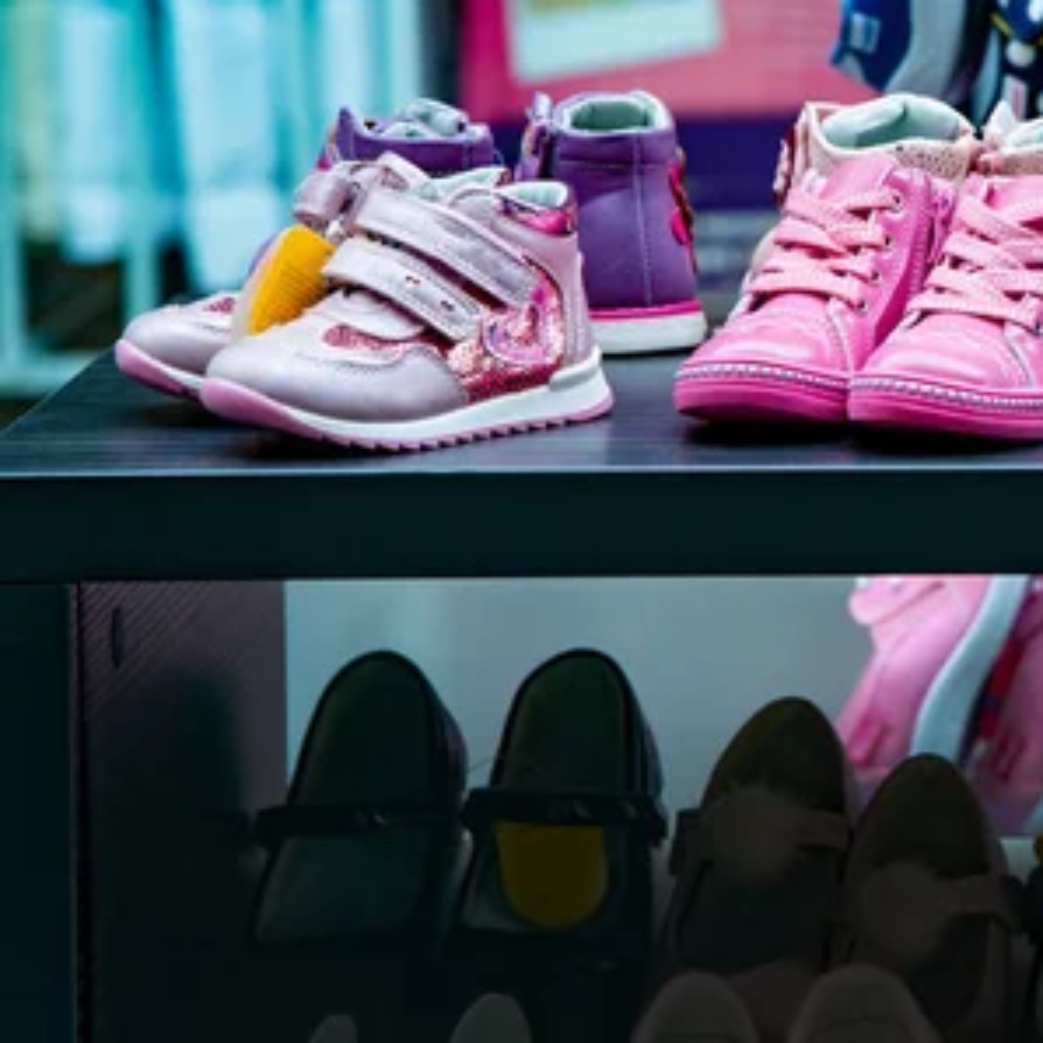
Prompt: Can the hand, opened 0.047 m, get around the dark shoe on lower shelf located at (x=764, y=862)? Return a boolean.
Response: false

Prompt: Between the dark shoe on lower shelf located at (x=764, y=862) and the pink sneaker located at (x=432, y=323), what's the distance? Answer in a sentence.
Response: They're about 0.27 m apart.

